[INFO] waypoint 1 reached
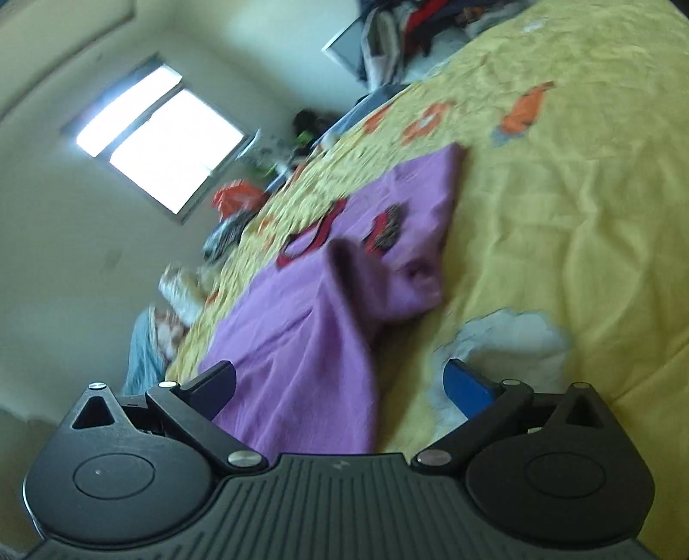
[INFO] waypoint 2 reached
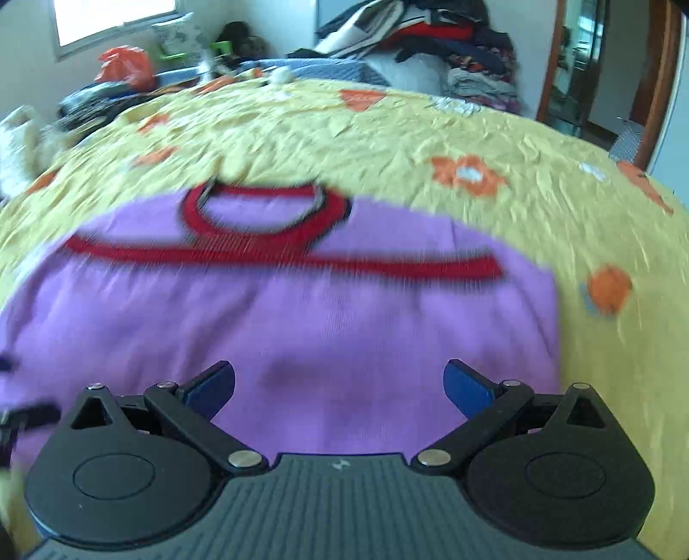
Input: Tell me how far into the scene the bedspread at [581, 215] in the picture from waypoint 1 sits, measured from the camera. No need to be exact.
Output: 131 millimetres
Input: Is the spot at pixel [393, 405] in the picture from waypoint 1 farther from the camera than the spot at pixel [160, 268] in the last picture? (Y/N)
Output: N
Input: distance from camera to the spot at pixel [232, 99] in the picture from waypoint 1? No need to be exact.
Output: 2731 millimetres
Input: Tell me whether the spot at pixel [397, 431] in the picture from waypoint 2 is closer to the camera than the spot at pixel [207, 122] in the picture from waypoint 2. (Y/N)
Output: Y
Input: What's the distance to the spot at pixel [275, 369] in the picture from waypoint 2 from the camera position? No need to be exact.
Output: 182 millimetres
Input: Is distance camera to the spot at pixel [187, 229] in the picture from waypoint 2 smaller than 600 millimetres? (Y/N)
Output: Y
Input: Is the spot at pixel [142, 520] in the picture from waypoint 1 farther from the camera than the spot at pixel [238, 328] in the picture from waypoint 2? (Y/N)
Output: N
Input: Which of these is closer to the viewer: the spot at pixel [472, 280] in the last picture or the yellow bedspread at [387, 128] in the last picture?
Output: The spot at pixel [472, 280] in the last picture
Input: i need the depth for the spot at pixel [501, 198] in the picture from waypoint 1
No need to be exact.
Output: 194 millimetres
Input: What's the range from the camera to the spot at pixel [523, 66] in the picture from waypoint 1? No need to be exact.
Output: 274 millimetres
